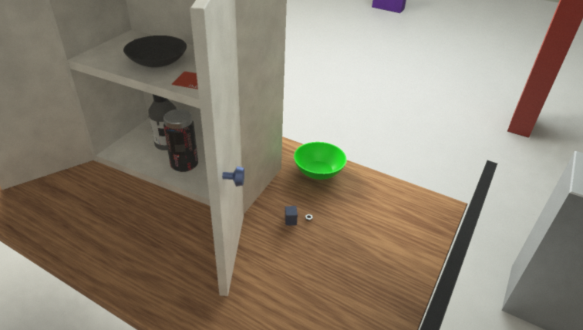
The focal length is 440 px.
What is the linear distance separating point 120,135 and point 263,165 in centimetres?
37.6

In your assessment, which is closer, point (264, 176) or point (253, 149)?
point (253, 149)

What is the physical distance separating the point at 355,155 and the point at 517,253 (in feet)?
2.764

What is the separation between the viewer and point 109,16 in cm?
90.0

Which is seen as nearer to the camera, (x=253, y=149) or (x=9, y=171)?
(x=253, y=149)

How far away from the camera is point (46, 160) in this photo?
928mm

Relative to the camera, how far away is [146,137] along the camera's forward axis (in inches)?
41.03

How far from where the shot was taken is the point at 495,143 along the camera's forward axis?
7.833 ft

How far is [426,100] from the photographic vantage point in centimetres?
271.8

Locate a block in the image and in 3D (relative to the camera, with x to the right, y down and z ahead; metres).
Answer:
[291, 215], at (-0.001, 0.096, 0.844)

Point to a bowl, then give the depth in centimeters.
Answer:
(320, 159), 101.9 centimeters

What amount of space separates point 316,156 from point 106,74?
472 millimetres

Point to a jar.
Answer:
(180, 139)

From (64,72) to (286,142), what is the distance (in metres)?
0.498

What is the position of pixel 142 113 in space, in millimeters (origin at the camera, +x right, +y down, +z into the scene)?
(-364, -125, 1081)

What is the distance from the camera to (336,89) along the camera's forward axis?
2782 millimetres

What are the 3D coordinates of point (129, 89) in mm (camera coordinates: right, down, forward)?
(-371, -173, 1018)

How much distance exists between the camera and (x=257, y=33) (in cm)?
70.8

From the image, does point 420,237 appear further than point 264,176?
No

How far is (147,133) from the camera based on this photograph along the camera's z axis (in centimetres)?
105.5
